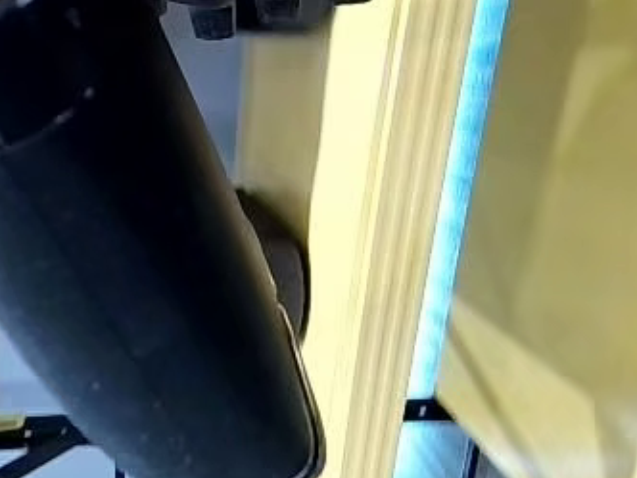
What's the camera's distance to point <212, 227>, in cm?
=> 7.3 centimetres.
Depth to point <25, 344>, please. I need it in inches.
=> 2.9 inches.
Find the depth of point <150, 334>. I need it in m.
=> 0.072 metres.
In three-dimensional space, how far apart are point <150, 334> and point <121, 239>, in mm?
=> 14 millimetres.
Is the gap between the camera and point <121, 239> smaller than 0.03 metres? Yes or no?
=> No.
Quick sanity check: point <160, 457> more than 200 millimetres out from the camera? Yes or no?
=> No.
